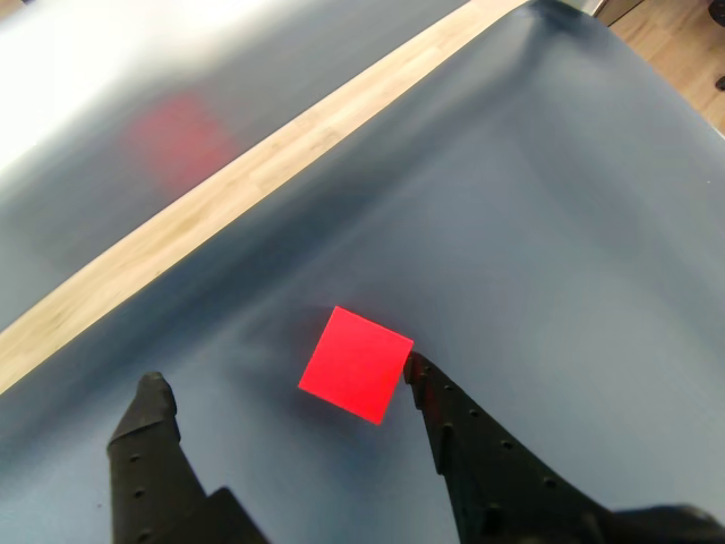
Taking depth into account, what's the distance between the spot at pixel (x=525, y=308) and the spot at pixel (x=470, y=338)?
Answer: 3.4 cm
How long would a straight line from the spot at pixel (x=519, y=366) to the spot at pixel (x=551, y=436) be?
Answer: 3.8 cm
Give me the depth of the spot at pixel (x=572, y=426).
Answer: 14.2 cm
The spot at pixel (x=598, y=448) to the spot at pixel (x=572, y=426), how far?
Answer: 1.7 cm
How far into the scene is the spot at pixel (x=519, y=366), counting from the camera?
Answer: 14.5 cm
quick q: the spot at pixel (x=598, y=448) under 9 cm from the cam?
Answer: No
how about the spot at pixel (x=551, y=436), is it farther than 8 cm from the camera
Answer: Yes
